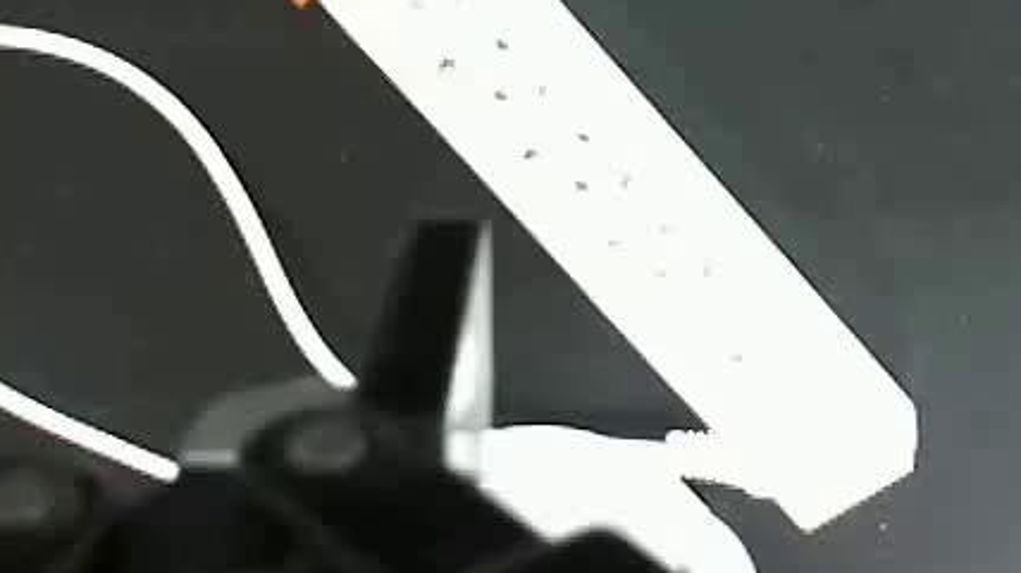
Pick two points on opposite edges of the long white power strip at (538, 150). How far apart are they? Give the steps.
Actual size ≈ 6.1 cm
Opposite edges: (492, 192), (624, 75)
Size in pixels = sqrt((624 - 492)^2 + (192 - 75)^2) = 176 px
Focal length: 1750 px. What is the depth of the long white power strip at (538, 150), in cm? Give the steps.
Distance from the camera = focal length * actual size / size in pixels = 1750 * 6.1 / 176 = 60.7 cm
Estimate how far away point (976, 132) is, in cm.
59.6
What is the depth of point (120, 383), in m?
0.694
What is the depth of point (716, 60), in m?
0.600
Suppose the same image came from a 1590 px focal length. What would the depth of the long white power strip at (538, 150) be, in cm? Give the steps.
Distance from the camera = focal length * actual size / size in pixels = 1590 * 6.1 / 176 = 55.1 cm
